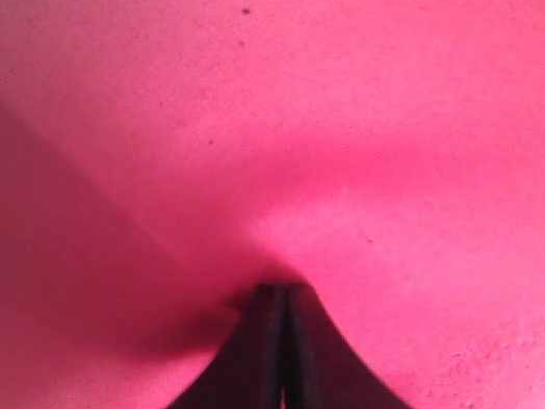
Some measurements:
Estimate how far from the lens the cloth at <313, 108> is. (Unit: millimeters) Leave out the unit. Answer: 109
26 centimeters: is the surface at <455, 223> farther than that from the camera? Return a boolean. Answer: false
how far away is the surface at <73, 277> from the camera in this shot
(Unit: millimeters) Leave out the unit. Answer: 110
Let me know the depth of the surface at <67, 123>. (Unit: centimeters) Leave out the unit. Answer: 10.3
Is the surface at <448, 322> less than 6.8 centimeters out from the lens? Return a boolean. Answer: false
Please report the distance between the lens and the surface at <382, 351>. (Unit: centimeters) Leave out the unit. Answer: 12.5
